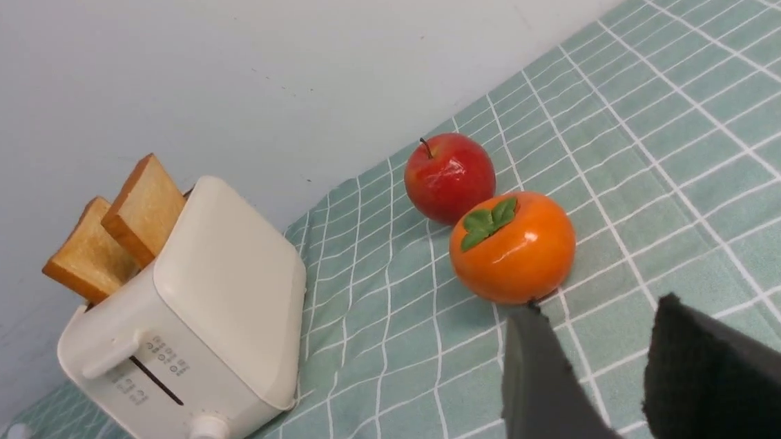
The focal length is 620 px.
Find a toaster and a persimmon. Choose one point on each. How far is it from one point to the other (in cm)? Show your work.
Toaster: at (201, 314), depth: about 46.8 cm
Persimmon: at (512, 250), depth: about 39.7 cm
Gap across the image: about 22.1 cm
Depth gap = 46.8 - 39.7 = 7.1 cm
Straight-line distance = sqrt(gap across the image^2 + depth gap^2) = sqrt(22.1^2 + 7.1^2) = 23.2 cm
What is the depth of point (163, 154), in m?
0.85
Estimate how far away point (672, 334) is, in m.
0.10
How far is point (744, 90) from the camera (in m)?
0.44
